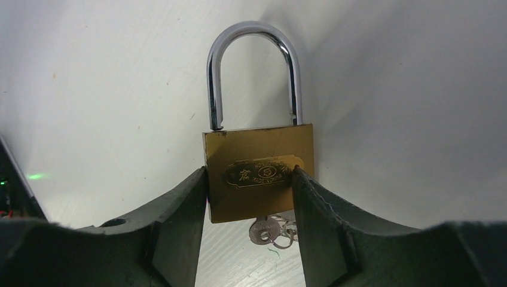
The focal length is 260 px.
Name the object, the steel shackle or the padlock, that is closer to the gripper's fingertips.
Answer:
The padlock
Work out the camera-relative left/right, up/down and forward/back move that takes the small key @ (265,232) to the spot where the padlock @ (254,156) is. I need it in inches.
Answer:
Left: 0.3 in, up: 2.0 in, back: 0.8 in
